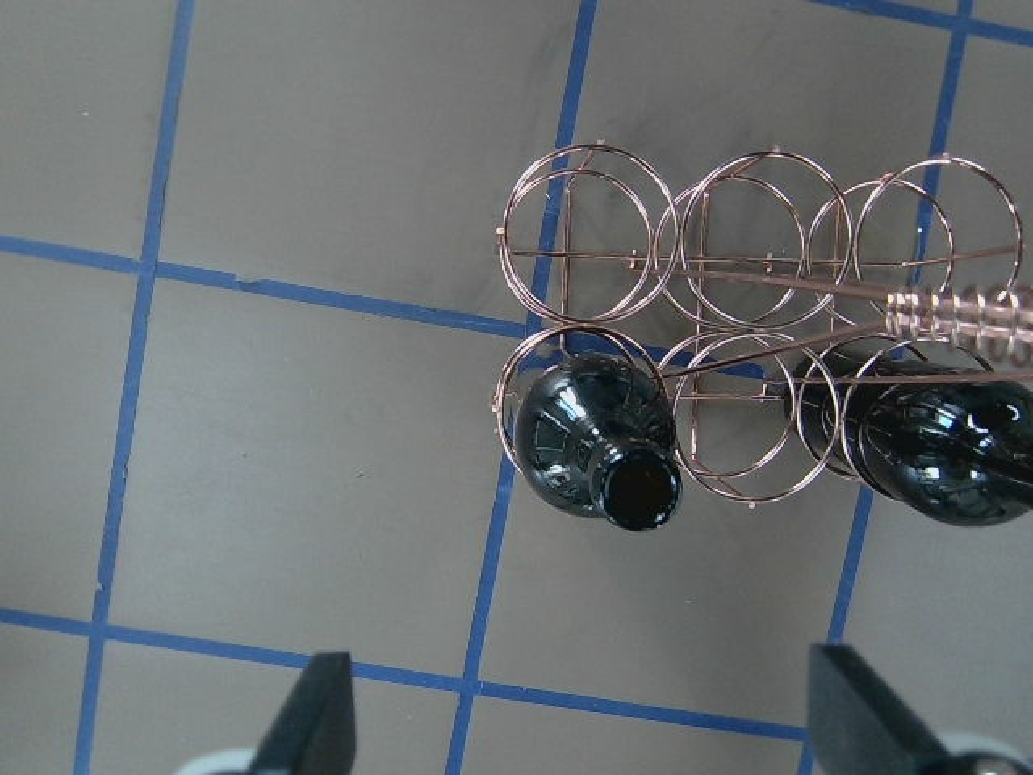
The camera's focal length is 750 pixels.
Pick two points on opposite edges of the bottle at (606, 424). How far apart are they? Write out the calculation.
Physical span: about 7.2 cm
Edges: (580, 514), (626, 360)
Apparent span = sqrt((626 - 580)^2 + (514 - 360)^2) = 161 px
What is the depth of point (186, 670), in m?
0.486
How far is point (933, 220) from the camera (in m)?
0.479
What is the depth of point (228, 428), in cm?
47.4
